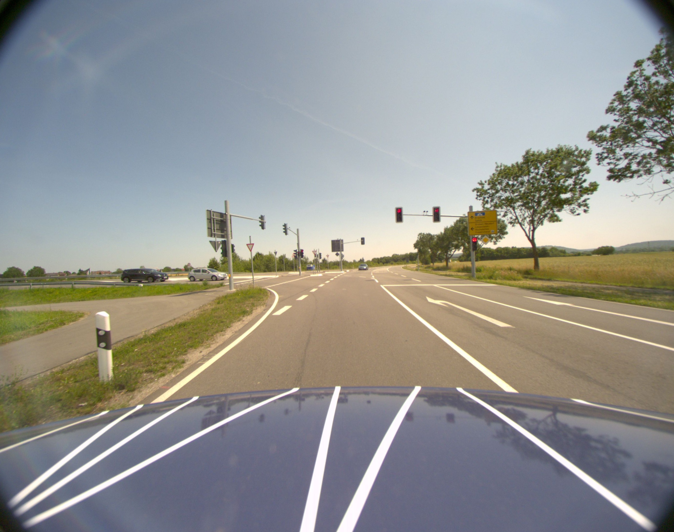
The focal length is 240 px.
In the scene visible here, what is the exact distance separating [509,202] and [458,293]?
17809 mm

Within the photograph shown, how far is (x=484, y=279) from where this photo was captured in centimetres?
1901

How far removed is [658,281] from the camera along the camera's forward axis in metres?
13.9

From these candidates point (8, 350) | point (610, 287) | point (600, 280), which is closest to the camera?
point (8, 350)

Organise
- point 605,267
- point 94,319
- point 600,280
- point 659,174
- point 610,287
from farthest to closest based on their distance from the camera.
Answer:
point 605,267
point 600,280
point 610,287
point 659,174
point 94,319

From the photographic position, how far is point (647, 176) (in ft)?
43.2

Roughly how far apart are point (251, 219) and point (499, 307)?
1762 cm

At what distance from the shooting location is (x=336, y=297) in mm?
11423

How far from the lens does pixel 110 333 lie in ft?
23.6

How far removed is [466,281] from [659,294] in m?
9.25

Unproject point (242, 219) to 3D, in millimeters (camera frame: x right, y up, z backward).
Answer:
(-7323, 3788, -18192)

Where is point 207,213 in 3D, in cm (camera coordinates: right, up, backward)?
(-828, 350, -1498)

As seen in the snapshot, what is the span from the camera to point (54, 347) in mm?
6060

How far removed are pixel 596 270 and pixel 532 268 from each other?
5988 mm

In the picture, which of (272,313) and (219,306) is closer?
(272,313)

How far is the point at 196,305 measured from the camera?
11540mm

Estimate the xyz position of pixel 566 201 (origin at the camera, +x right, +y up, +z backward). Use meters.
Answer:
(19.90, 5.81, -20.60)

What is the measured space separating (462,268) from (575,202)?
21.5 m

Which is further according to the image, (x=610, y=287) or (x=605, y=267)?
(x=605, y=267)

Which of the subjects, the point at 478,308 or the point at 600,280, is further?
the point at 600,280

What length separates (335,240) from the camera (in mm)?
43537

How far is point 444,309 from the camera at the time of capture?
26.3 feet

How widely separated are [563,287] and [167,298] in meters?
24.8
